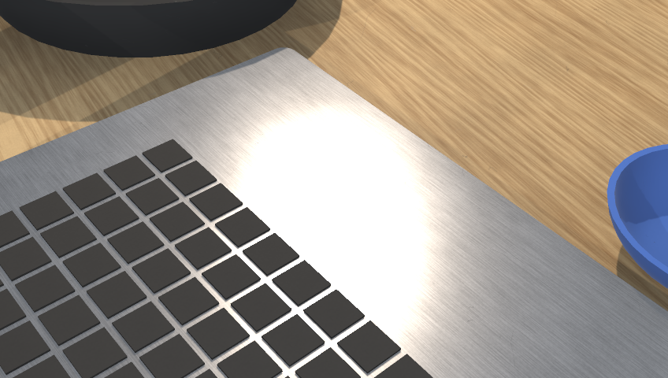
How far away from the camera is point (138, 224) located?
0.32 m

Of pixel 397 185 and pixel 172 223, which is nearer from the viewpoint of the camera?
pixel 172 223

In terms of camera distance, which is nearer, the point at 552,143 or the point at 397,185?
the point at 397,185

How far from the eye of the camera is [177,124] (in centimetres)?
37.4

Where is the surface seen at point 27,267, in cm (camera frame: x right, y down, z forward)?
(-11.6, 3.0, 30.4)

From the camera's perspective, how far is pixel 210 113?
0.38 m

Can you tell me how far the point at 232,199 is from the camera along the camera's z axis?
1.104 ft

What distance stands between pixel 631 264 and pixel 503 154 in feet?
0.27

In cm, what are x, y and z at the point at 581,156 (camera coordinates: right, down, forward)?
(11.9, -1.6, 38.8)

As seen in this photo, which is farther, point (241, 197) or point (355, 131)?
point (355, 131)

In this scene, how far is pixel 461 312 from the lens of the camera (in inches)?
11.72

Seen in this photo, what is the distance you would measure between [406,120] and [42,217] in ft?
0.59

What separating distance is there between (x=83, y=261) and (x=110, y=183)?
0.05 metres

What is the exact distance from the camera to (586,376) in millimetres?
279

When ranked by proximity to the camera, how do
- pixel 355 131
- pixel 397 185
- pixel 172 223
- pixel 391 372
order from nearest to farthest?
pixel 391 372
pixel 172 223
pixel 397 185
pixel 355 131

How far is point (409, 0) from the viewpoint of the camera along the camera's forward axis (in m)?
0.49

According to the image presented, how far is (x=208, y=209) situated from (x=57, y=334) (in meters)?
0.08

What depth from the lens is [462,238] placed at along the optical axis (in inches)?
12.85

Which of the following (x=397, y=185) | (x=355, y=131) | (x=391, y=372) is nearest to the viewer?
(x=391, y=372)

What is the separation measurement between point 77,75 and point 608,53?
293mm

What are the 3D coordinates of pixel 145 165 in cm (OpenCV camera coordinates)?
(-8.2, -1.0, 35.0)

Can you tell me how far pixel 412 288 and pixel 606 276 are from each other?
7.7 cm

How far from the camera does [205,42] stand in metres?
0.44
